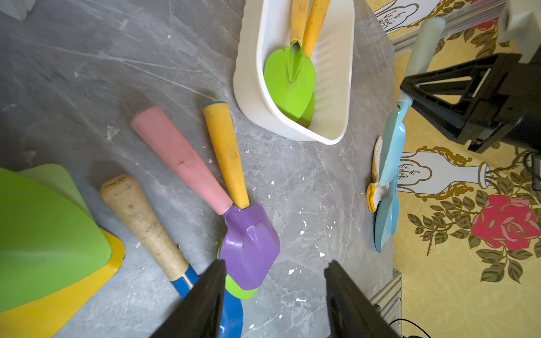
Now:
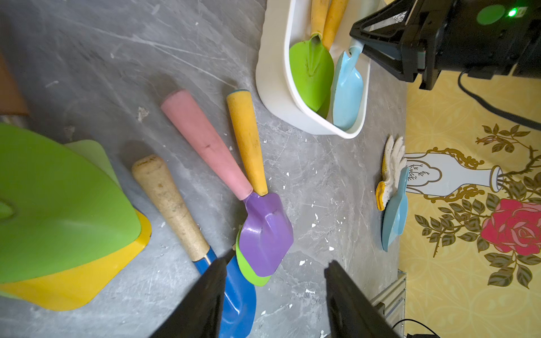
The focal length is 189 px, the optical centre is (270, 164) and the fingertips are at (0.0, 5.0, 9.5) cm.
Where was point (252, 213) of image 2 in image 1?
[233, 227]
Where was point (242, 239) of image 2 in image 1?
[223, 255]
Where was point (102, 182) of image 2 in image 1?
[65, 208]
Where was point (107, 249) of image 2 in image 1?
[75, 276]
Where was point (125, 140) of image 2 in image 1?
[93, 161]
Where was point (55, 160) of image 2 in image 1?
[9, 189]
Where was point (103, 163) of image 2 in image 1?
[67, 186]
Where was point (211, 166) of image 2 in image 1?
[186, 182]
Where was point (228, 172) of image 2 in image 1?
[204, 187]
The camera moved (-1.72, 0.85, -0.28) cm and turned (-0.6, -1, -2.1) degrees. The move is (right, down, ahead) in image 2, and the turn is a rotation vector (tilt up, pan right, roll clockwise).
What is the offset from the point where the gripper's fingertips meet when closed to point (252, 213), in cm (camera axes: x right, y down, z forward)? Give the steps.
Match in image 1: (233, 227)
Lens distortion: small
Without the rotation = (233, 227) rotated by (0.6, 1, 2.1) degrees = (234, 223)
Shift in x = 234 − 252 = -18 px
Pixels from centre = 234 − 270 = -36 px
Depth = (focal length × move right − pixels from centre × move ahead) ÷ shift = (189 × (-1.72) − (-36) × (-0.28)) ÷ (-18) = (-325.08 − 10.08) ÷ (-18) = -335.16 ÷ (-18) = 18.6 cm
Right of the camera ≈ -1.8 cm
Down from the camera ≈ 4.5 cm
Offset = (right, down, depth) − fingertips = (-1.8, 4.5, 18.6) − (0.0, 5.0, 9.5) = (-1.8, -0.5, 9.1) cm
Between the fingers? no
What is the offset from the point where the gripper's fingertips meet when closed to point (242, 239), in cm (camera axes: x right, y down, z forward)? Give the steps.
Match in image 1: (223, 255)
Lens distortion: small
Without the rotation = (223, 255) rotated by (0.6, 1, 2.1) degrees = (223, 250)
Shift in x = 223 − 242 = -19 px
Pixels from centre = 223 − 270 = -47 px
Depth = (focal length × move right − pixels from centre × move ahead) ÷ shift = (189 × (-1.72) − (-47) × (-0.28)) ÷ (-19) = (-325.08 − 13.16) ÷ (-19) = -338.24 ÷ (-19) = 17.8 cm
Right of the camera ≈ -2.7 cm
Down from the camera ≈ 6.7 cm
Offset = (right, down, depth) − fingertips = (-2.7, 6.7, 17.8) − (0.0, 5.0, 9.5) = (-2.7, 1.7, 8.3) cm
Between the fingers? no
